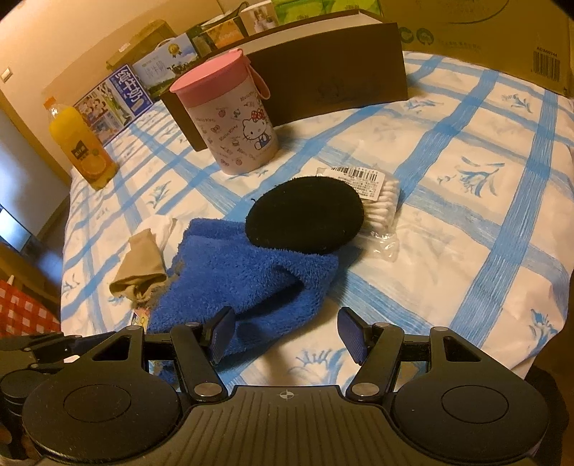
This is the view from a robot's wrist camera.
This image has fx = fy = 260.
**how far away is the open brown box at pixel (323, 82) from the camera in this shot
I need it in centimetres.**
It's about 28.7 cm away.

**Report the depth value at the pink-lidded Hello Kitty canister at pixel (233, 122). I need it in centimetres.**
It's roughly 25.8 cm from the lens.

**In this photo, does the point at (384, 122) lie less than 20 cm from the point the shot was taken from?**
No

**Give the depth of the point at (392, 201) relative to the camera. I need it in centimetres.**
19.3 cm or so.

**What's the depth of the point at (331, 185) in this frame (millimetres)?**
About 192 mm.

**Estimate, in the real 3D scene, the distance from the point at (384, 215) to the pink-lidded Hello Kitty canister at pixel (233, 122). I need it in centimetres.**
Somewhere around 18.2 cm.

